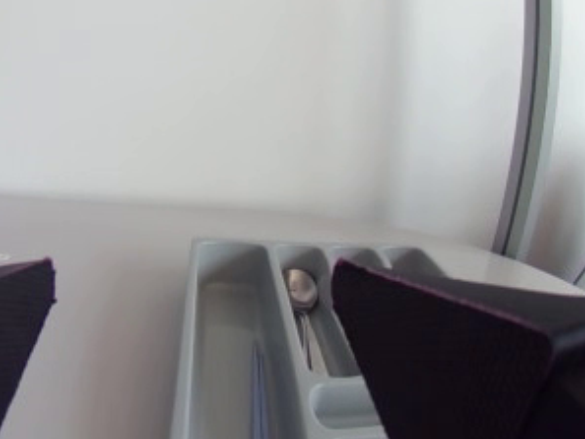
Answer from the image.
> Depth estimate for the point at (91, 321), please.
roughly 0.409m
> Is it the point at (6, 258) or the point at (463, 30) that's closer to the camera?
the point at (6, 258)
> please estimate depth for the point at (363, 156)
roughly 0.854m
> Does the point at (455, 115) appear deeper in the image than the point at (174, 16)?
yes
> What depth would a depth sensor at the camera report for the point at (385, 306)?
roughly 0.095m
